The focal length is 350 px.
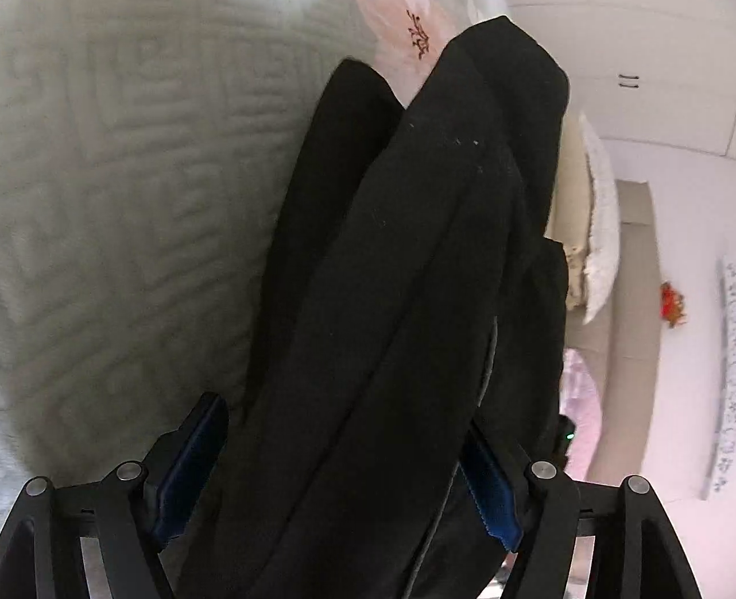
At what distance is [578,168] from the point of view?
1.001m

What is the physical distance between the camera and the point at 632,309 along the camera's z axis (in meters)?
1.232

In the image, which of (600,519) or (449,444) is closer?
(600,519)

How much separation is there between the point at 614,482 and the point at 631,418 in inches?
10.38

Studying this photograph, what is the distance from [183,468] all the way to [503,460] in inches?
3.10

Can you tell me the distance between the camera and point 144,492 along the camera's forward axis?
5.9 centimetres

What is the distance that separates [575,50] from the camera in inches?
51.73

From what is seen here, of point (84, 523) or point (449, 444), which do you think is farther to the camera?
point (449, 444)

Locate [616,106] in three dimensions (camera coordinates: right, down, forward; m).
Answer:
(1.531, -1.154, 1.509)

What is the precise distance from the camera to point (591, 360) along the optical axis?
1.217 metres

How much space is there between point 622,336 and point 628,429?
1.276 ft

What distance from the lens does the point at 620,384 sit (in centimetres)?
115.3

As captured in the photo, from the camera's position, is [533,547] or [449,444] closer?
[533,547]

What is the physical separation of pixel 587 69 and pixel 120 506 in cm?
229.3

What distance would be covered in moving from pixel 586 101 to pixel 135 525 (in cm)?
241.4

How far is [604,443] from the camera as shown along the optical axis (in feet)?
3.613

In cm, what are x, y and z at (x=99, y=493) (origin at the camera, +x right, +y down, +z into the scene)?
(-5.9, 4.4, 5.3)

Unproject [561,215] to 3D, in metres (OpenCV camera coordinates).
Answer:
(0.613, -0.261, 0.975)

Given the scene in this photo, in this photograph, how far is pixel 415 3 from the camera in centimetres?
20.0

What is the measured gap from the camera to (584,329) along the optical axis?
4.147 feet

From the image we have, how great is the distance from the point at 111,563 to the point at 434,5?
1.184 feet
